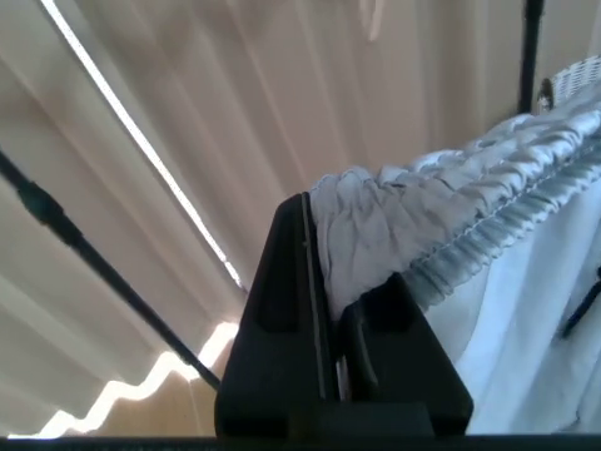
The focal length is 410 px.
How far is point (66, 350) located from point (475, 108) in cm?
127.7

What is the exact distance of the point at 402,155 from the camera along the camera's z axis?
111.4 centimetres

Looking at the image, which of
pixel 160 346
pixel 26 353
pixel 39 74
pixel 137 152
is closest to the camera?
pixel 39 74

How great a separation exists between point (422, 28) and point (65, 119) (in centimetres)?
76.1

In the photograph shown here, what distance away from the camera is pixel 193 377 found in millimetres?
1257

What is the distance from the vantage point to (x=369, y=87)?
0.953 meters

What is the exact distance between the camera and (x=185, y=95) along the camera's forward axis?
803 mm

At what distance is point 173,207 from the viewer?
0.929m

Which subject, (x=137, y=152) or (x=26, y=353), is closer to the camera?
(x=137, y=152)

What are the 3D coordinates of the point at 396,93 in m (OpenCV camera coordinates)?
(0.225, -0.316, 0.988)

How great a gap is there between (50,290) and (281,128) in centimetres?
65.0

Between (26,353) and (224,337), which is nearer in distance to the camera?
(26,353)

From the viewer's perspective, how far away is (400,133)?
1.065 m

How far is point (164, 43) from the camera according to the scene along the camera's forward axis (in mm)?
730

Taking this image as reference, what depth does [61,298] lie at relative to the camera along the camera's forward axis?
37.91 inches

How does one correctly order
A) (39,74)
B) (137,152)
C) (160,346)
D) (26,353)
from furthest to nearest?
(160,346)
(26,353)
(137,152)
(39,74)

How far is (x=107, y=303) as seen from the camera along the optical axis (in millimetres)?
1039

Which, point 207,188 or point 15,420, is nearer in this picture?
point 207,188

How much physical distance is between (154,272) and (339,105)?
0.614 m

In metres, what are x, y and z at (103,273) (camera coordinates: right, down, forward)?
(-0.289, 0.070, 0.595)

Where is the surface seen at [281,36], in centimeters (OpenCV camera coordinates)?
(-3.9, -37.1, 80.7)

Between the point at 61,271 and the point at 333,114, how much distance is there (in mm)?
719

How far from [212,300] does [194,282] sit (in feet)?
0.298
